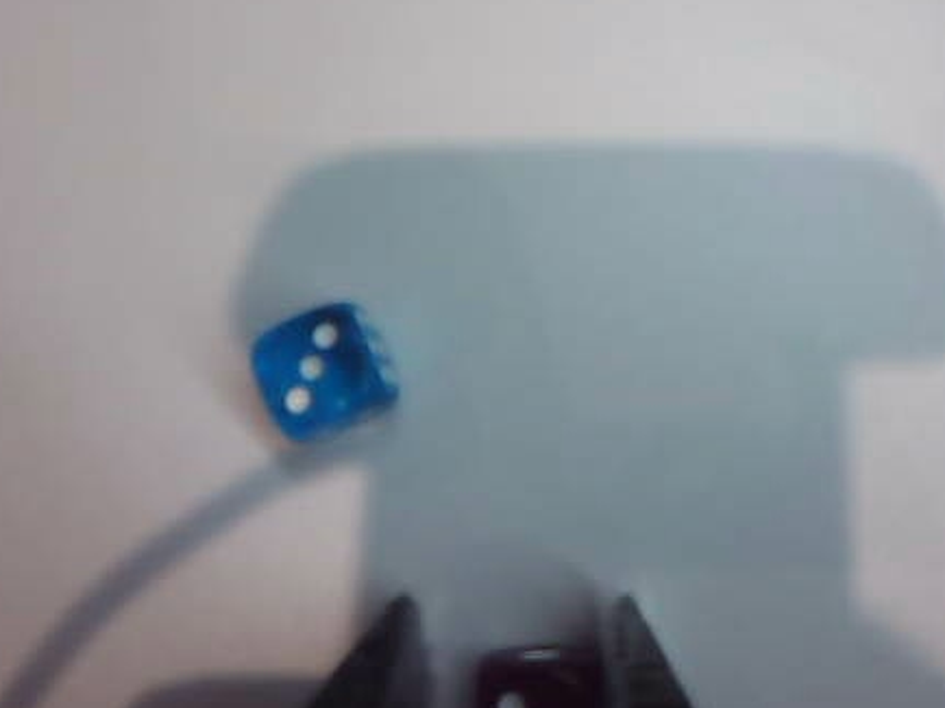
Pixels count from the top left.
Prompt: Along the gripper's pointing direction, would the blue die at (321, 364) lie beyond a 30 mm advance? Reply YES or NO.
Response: NO.

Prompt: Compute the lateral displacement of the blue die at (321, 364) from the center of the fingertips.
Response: 0.8 in left, roughly.

